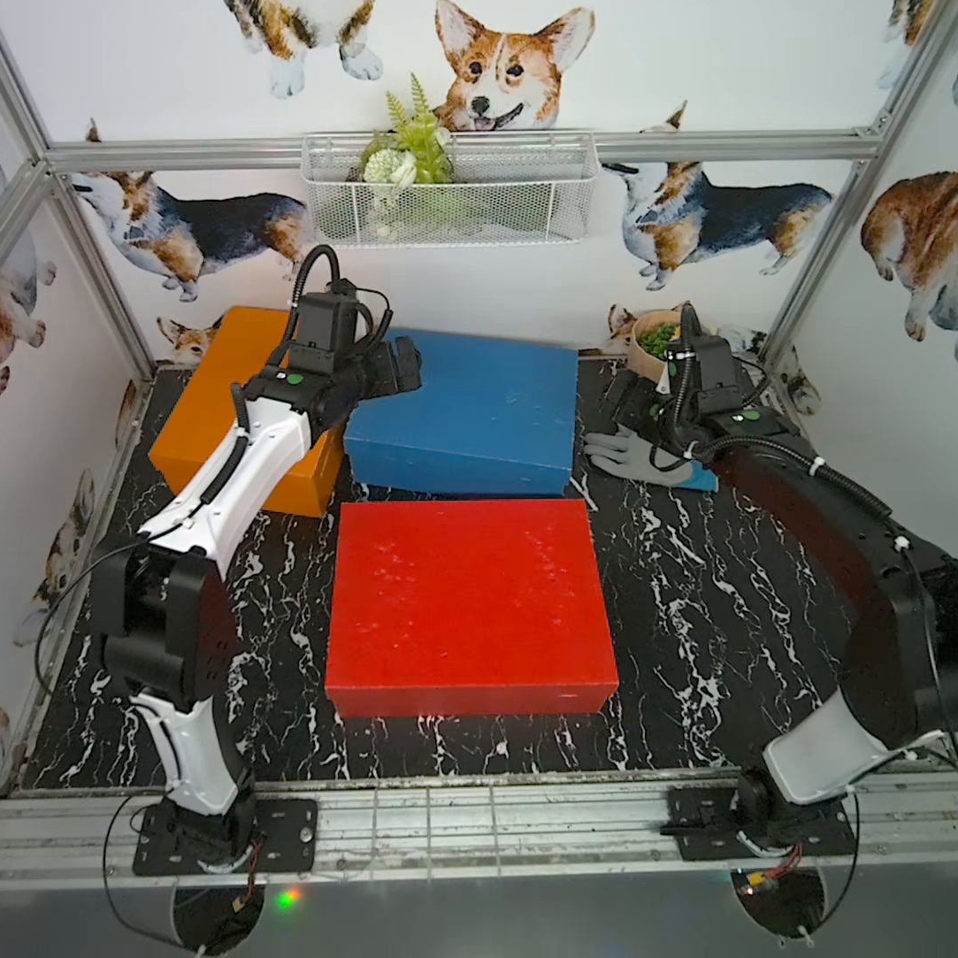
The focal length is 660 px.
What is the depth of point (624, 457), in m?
1.060
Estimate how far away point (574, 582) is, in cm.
82.9
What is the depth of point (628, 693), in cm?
85.8
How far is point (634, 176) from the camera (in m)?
1.013
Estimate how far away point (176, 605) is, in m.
0.472
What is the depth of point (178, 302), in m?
1.160
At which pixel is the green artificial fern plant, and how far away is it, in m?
(414, 151), 0.840 m
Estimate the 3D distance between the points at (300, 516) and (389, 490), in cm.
14.5
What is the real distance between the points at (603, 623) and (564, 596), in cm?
5.5
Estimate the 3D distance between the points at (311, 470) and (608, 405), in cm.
41.7
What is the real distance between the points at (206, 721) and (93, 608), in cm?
15.4
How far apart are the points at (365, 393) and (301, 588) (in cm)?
34.4
